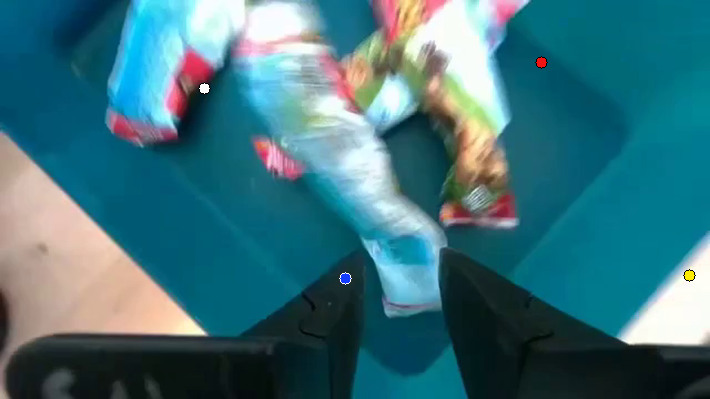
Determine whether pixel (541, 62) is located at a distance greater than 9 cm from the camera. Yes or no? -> yes
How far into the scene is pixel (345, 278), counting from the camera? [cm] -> Somewhere near 8.4 cm.
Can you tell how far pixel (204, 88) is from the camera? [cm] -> The camera is 17.5 cm from pixel (204, 88).
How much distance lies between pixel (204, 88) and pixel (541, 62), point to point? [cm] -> Estimated: 16.2 cm.
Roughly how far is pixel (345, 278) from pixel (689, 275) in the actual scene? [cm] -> That's roughly 17.0 cm.
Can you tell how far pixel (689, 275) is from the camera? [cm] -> It's roughly 16.0 cm from the lens.
